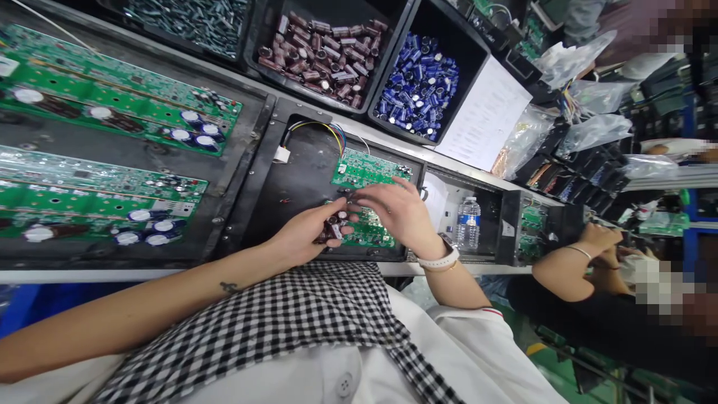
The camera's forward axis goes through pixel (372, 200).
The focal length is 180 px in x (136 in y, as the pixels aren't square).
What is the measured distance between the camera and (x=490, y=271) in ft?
1.655

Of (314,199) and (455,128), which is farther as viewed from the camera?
(455,128)

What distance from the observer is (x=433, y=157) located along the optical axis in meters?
0.414

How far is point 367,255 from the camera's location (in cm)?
32.7

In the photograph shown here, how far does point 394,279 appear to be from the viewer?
581 mm

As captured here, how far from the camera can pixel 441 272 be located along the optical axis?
0.835 ft

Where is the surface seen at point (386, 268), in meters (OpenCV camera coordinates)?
(0.030, 0.195, 0.381)

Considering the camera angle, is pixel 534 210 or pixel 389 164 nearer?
pixel 389 164

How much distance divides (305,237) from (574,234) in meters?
0.873

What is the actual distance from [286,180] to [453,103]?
39.1cm

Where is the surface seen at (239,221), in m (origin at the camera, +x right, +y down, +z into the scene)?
(-0.165, 0.034, 0.218)

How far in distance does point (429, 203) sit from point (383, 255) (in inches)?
9.96

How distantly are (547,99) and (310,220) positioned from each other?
0.742 metres

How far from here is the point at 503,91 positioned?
1.508ft

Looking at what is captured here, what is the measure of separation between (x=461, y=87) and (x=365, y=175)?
313 mm

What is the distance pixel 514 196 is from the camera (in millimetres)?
530

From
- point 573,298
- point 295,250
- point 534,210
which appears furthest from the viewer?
point 534,210

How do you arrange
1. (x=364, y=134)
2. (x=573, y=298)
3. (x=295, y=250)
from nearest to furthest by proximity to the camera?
(x=295, y=250) < (x=364, y=134) < (x=573, y=298)

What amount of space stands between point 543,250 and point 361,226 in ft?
2.415

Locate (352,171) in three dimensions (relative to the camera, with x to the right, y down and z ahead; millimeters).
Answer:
(-37, -73, 328)

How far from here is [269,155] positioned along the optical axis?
0.231m

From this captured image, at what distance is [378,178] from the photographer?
35.1 centimetres

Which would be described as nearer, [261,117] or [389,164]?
[261,117]
